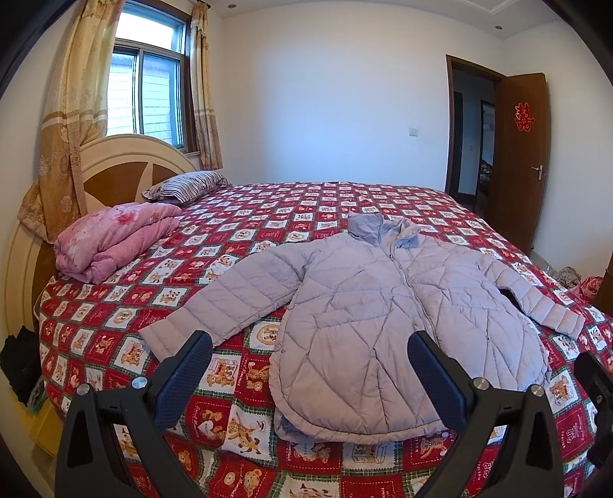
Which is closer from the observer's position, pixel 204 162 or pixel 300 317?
pixel 300 317

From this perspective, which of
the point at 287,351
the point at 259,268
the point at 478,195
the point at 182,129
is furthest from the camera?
the point at 478,195

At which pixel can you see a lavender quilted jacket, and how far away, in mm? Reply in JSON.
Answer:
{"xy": [383, 307], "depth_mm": 379}

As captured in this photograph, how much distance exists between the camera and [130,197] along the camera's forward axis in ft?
3.613

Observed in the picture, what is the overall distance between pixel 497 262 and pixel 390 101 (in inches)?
85.83

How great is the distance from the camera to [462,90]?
2650mm

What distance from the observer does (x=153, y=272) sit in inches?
23.62

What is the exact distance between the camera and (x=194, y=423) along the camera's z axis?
0.823 ft

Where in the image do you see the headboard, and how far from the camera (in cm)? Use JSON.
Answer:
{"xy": [115, 172], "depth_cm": 93.2}

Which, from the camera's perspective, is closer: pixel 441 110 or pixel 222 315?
pixel 222 315

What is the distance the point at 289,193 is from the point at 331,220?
532mm

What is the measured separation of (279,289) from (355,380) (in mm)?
264

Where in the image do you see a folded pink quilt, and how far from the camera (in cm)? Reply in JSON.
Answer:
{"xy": [111, 238], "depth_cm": 60.7}

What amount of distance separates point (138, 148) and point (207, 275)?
3.921 ft

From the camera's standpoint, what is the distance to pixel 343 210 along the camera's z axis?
101.3cm

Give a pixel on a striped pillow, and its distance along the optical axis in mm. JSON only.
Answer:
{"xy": [188, 186], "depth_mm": 1265}

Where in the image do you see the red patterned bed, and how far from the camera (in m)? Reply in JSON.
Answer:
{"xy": [291, 207], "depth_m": 1.070}

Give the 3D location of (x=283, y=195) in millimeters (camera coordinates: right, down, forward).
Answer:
(-143, -386, 1305)

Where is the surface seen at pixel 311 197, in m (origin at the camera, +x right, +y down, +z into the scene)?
(0.015, -0.342, 1.204)

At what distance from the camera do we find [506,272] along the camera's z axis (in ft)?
1.423

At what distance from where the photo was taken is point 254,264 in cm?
54.2

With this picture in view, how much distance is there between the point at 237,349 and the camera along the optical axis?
0.380 meters
